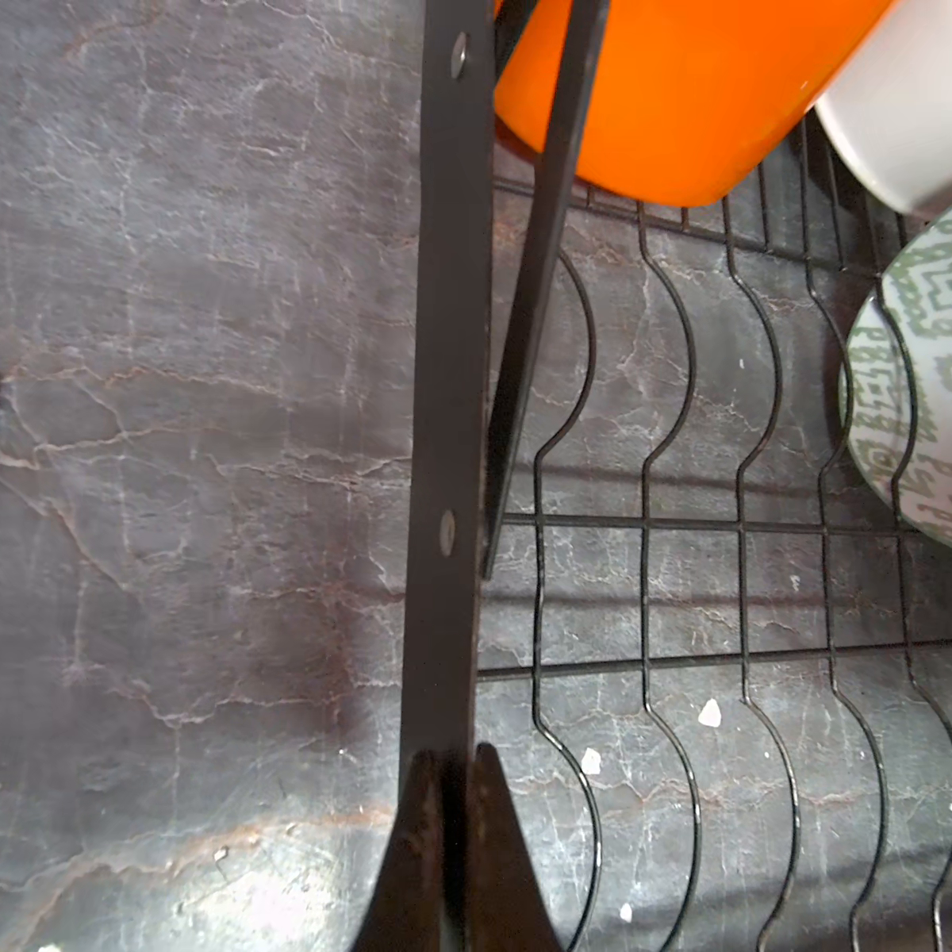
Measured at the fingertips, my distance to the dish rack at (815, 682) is 170 mm.
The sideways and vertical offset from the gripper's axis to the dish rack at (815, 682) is 135 mm right and 65 mm down.
